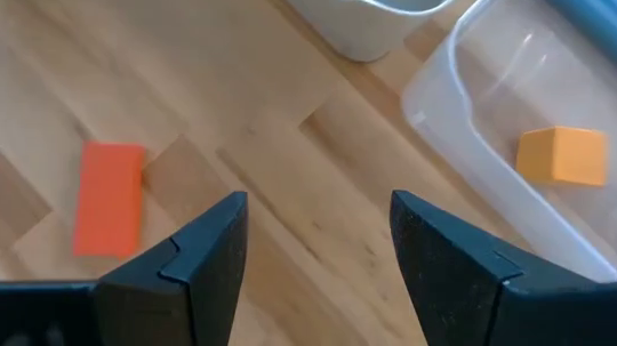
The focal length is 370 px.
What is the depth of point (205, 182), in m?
0.220
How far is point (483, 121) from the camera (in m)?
0.239
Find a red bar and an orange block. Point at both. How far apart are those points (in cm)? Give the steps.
Red bar: at (107, 198), depth ≈ 19.9 cm
Orange block: at (563, 157), depth ≈ 19.9 cm
Difference across the image ≈ 24.7 cm
Depth difference = 19.9 − 19.9 = 0.0 cm
Distance = √(difference across the image² + depth difference²) = √(24.7² + 0.0²) = 24.7 cm
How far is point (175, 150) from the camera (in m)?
0.221
